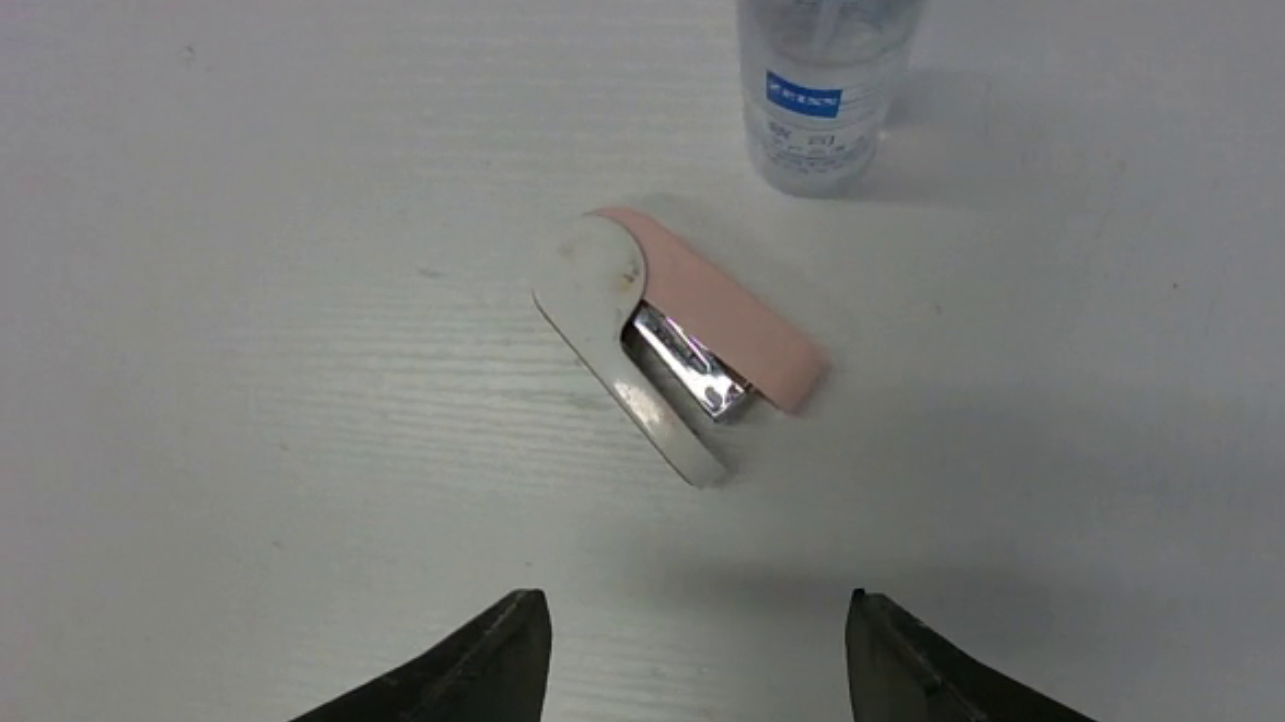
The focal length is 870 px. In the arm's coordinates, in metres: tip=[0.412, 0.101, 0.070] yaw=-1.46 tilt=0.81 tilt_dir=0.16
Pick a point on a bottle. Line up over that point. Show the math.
Bottle: at (824, 31)
Spot straight below the gripper: (712, 557)
Offset right in the image ≈ 0.022 m
Offset up in the image ≈ 0.091 m
Image right, in the arm's axes = (cos(yaw), sin(yaw)) = (cos(-1.46), sin(-1.46)) = (0.111, -0.994)
Image up, in the arm's axes = (-sin(yaw), cos(yaw)) = (0.994, 0.111)
Move = offset right × image right + offset up × image up = 0.022 × (0.111, -0.994) + 0.091 × (0.994, 0.111) = (0.093, -0.012) m
New position = tip + move = (0.412, 0.101) + (0.093, -0.012) = (0.505, 0.089) m
Length of the move = √(0.093² + (-0.012)²) = 0.094 m
Lined up before moving (within 0.02 m)? 0.094 ≥ 0.02, so no
